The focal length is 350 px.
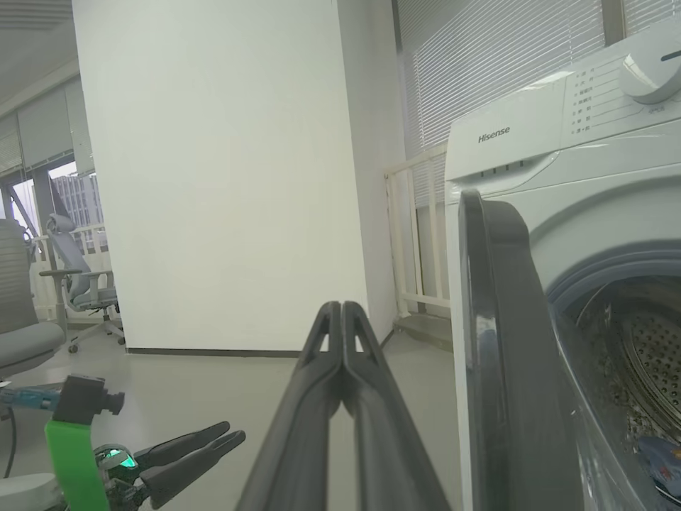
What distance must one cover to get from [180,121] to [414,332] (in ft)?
5.511

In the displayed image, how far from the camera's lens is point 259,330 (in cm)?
187.7

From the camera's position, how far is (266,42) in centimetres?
164.1

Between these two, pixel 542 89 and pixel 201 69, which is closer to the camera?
pixel 542 89

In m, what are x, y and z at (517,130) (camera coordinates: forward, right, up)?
(0.447, 0.227, 0.160)

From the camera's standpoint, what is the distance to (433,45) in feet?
6.011

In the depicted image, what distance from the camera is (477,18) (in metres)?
1.585

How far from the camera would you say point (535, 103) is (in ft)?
1.383

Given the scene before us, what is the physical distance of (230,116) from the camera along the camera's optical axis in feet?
5.721

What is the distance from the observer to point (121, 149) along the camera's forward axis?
1.962m

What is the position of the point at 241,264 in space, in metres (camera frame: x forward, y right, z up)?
(1.847, -0.538, -0.050)

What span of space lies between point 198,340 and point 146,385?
37.6 cm

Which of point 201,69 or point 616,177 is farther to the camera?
point 201,69

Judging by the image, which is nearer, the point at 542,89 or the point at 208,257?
the point at 542,89

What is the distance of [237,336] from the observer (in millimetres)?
1918

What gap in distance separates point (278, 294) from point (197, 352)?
677mm

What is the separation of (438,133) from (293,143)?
29.82 inches
